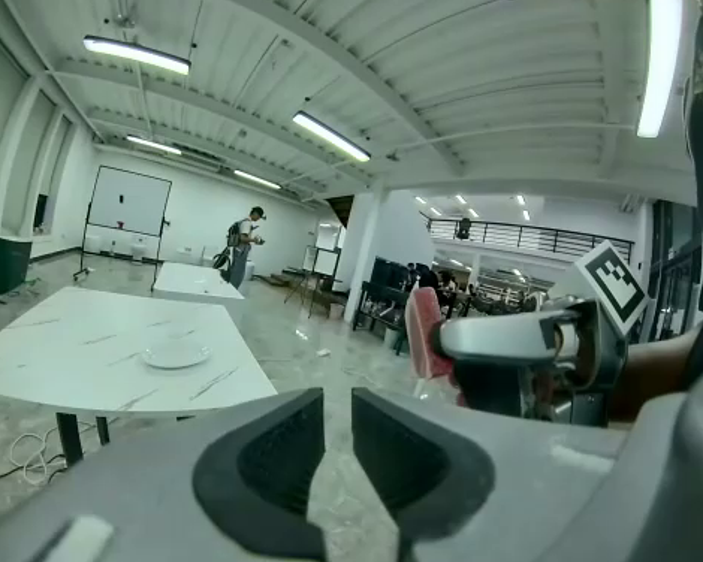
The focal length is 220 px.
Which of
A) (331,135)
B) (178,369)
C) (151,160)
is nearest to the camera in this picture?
(178,369)

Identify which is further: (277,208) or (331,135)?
(277,208)

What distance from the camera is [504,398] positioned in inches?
5.74

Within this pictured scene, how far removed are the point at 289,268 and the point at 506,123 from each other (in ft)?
16.096

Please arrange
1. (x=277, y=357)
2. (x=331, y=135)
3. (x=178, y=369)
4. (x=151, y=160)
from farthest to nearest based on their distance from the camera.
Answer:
(x=151, y=160)
(x=331, y=135)
(x=277, y=357)
(x=178, y=369)

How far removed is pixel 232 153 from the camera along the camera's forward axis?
405.9cm

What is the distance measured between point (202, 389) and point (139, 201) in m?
3.944

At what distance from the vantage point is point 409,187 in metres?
3.859

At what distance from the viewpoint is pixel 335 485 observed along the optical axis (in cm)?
94.9

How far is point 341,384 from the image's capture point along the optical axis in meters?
2.016

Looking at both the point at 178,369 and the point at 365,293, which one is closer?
the point at 178,369

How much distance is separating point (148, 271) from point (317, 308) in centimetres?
372.7

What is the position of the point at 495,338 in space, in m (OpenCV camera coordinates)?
(0.093, 0.037, 0.132)

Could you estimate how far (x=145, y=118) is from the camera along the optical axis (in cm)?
252.1

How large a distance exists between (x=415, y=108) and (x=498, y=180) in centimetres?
153.1

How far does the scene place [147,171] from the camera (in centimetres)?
364.8

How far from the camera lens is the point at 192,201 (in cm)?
436.3

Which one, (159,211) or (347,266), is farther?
(347,266)

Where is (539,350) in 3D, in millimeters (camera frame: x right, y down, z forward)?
(120, 45, 120)

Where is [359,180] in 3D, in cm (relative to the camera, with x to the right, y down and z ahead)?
(18.2, -200.9, 425.4)

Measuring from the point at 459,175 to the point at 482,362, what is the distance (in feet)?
11.981

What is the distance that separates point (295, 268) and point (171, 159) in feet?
13.113

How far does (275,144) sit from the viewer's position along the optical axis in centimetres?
368.1
